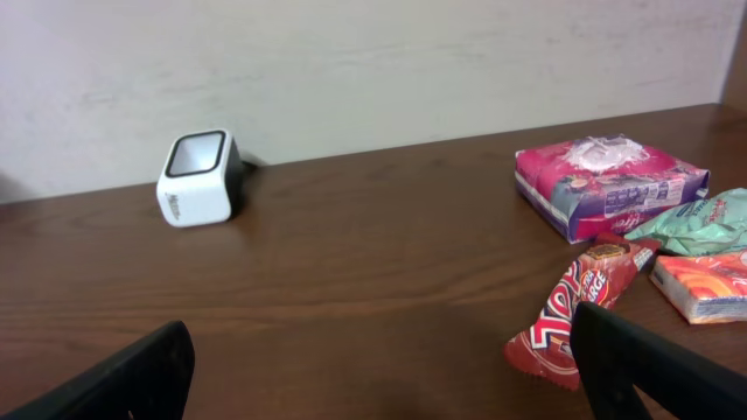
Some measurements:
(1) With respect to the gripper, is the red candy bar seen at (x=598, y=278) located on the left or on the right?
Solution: That's right.
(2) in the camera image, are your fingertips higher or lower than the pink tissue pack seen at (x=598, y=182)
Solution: In the camera image, the fingertips appear lower than the pink tissue pack seen at (x=598, y=182).
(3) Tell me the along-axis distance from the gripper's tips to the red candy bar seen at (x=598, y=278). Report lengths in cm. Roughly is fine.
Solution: 17cm in the pointing direction.
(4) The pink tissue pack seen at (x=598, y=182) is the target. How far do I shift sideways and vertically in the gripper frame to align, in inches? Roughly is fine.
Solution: Go 8in to the right and 2in down.
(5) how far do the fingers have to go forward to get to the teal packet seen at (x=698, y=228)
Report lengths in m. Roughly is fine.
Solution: The teal packet seen at (x=698, y=228): 0.19m.
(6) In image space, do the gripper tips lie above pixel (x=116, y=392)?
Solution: Yes.
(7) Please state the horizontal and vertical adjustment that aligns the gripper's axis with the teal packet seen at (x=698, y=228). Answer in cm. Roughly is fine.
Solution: The alignment correction needed for the teal packet seen at (x=698, y=228) in the gripper's frame is 26cm to the right and 7cm down.
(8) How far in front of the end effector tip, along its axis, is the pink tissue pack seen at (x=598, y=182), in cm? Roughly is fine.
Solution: 25cm ahead.
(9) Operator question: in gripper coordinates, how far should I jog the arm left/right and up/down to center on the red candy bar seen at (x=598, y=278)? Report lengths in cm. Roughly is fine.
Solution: Move the gripper 18cm to the right and 10cm down.
